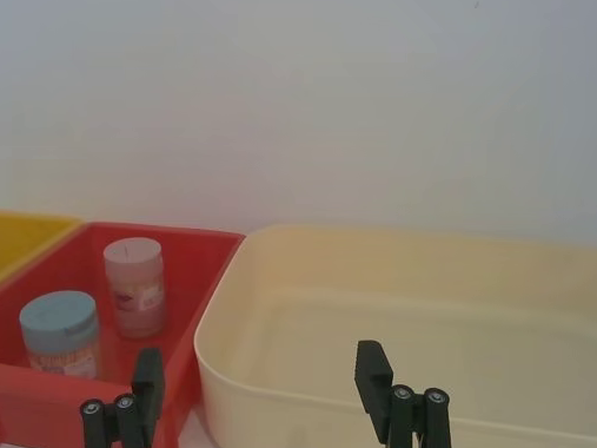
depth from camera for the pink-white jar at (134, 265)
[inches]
15.2 inches.
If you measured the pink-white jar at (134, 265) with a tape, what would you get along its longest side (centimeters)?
8.7 centimeters.
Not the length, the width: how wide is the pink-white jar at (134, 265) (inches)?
1.7 inches.
